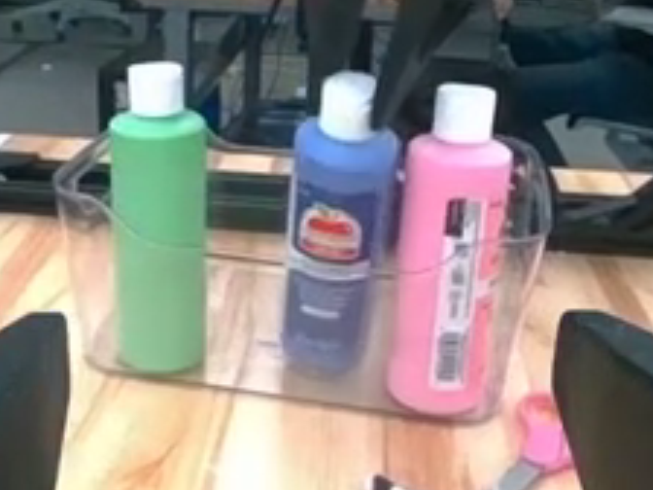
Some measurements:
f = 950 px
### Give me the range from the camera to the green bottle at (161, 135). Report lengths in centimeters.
46.0 centimeters.

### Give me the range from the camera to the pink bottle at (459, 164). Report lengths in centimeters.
43.3 centimeters.

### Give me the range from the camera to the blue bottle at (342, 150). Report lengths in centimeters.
44.3 centimeters.

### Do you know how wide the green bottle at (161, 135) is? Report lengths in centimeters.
4.6 centimeters.

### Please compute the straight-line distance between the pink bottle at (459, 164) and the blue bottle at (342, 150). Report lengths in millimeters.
54 millimeters.

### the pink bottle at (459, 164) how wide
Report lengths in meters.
0.048 meters.

